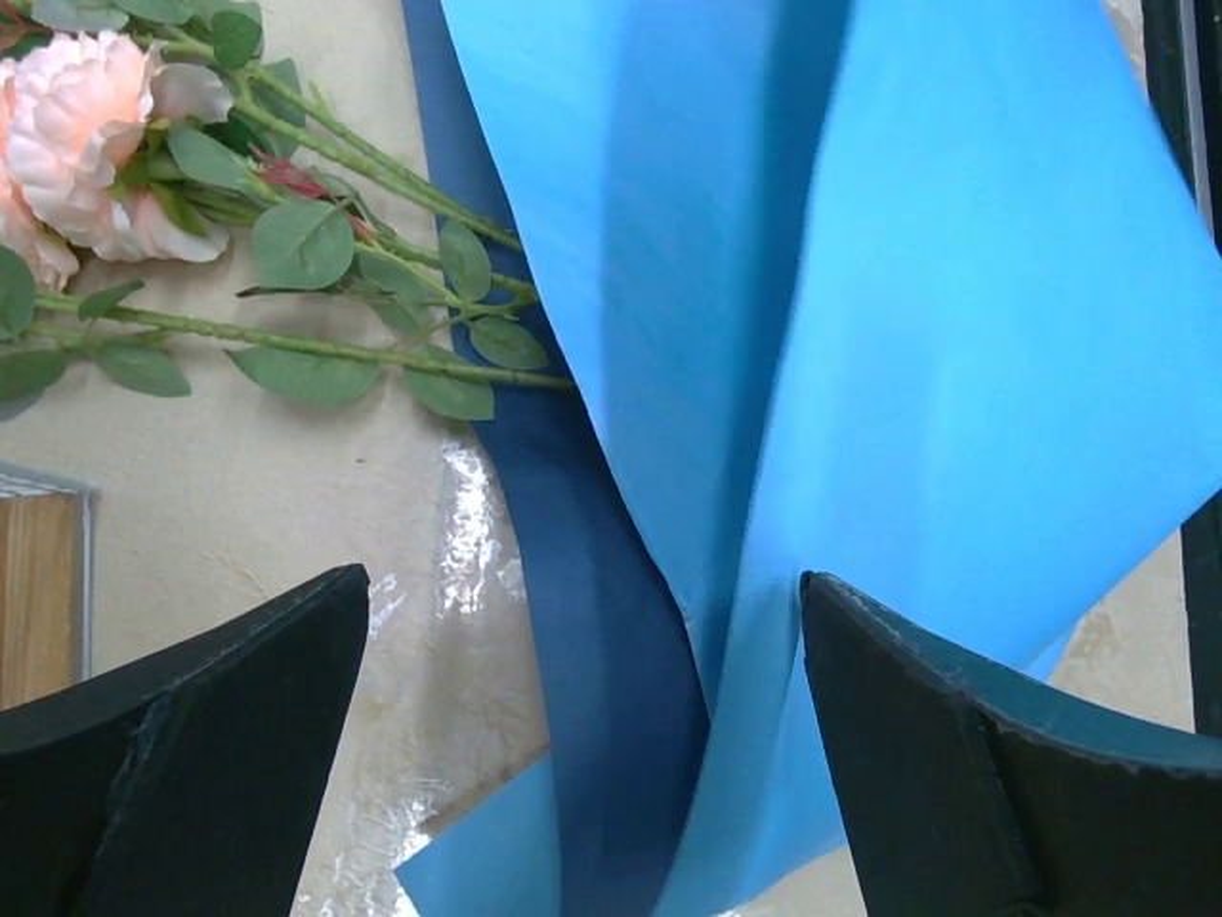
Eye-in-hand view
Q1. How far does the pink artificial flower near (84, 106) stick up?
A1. about 64 millimetres

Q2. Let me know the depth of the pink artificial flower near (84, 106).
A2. about 238 millimetres

